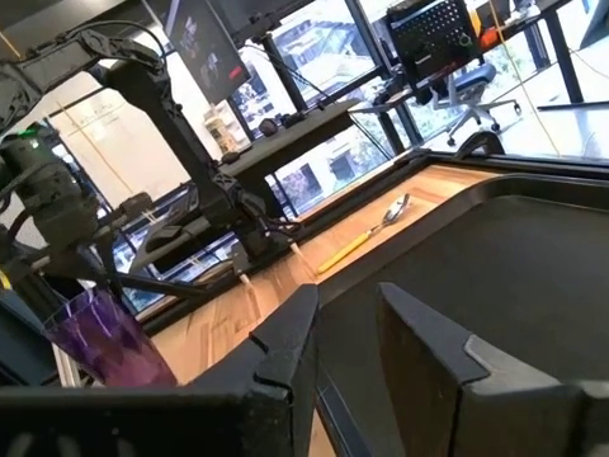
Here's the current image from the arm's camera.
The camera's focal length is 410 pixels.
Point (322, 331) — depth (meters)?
Approximately 0.472 meters.

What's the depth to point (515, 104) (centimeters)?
Roughly 348.4 centimeters from the viewpoint.

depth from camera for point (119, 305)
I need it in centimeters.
Somewhere near 52.9 centimeters.

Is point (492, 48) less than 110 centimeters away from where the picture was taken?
nope

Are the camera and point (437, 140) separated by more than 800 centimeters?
nope

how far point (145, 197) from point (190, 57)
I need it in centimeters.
About 105.8 centimeters, straight-line.

